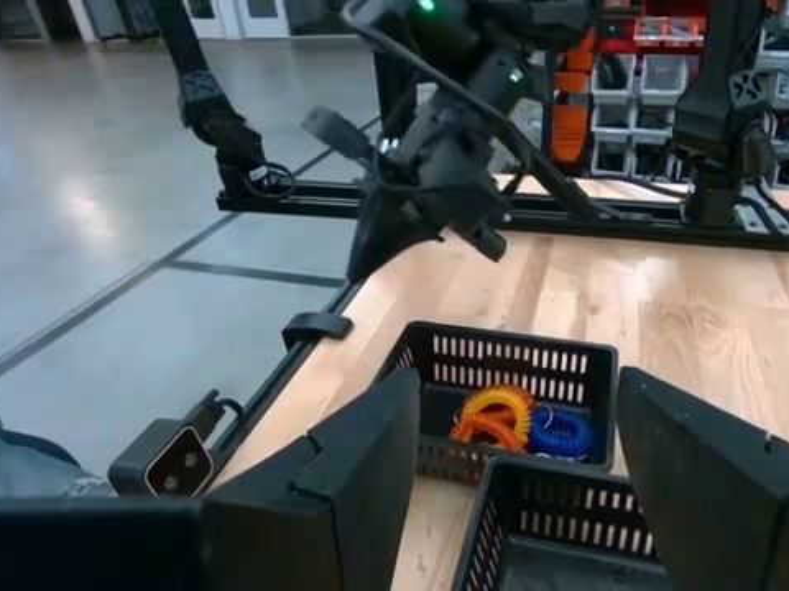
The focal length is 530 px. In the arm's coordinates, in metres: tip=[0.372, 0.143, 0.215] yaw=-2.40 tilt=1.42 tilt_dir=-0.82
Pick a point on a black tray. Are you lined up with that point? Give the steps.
Black tray: at (464, 358)
Spot straight below the gripper: below the image
Gap right in the image ≈ -0.024 m
Gap up in the image ≈ 0.251 m
Image right, in the arm's axes = (cos(yaw), sin(yaw)) = (cos(-2.40), sin(-2.40)) = (-0.737, -0.675)
Image up, in the arm's axes = (-sin(yaw), cos(yaw)) = (0.675, -0.737)
Move = gap right × image right + gap up × image up = -0.024 × (-0.737, -0.675) + 0.251 × (0.675, -0.737) = (0.187, -0.169) m
Goal = tip + move = (0.372, 0.143) + (0.187, -0.169) = (0.559, -0.026) m
Length of the move = √(0.187² + (-0.169)²) = 0.252 m
Lined up (within 0.02 m)? 0.252 ≥ 0.02, so no
